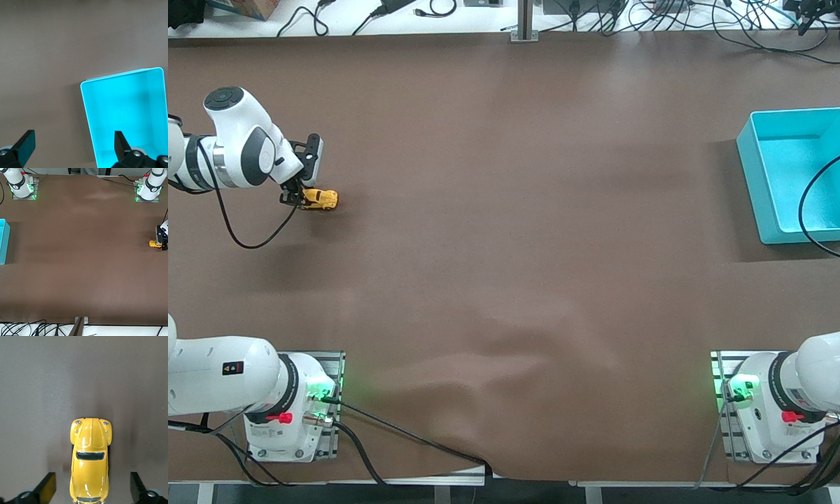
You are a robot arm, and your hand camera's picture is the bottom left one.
Along the gripper's own axes, the yellow beetle car at (90, 459) is offset from the fingertips by 0.1 inches left, 1.1 inches up and 0.8 inches back.
